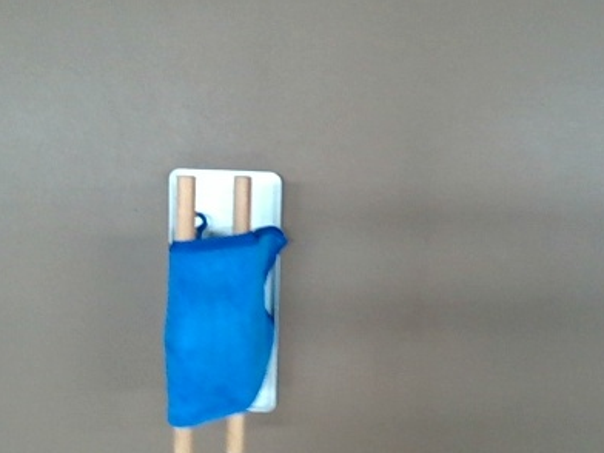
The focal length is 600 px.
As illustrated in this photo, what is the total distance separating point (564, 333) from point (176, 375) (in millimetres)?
401

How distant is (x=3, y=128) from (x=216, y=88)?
0.207 metres

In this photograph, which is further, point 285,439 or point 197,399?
point 285,439

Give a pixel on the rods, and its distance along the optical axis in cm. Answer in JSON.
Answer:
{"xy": [182, 452], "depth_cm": 48.5}

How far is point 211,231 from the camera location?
1.925 feet

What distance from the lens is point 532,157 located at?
23.44 inches

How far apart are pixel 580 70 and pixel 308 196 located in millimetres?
292

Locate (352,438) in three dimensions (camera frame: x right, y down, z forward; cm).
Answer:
(5.3, 22.4, 61.5)

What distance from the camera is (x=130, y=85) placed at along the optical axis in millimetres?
579

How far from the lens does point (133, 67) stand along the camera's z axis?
22.75 inches

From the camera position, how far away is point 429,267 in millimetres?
602

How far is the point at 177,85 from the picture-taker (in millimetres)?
581

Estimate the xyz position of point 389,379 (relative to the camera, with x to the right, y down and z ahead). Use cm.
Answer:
(9.1, 16.0, 61.0)

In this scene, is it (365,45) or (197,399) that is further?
(365,45)

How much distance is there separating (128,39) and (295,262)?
263 millimetres

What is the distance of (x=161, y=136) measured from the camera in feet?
1.916

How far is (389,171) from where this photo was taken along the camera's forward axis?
0.593 meters
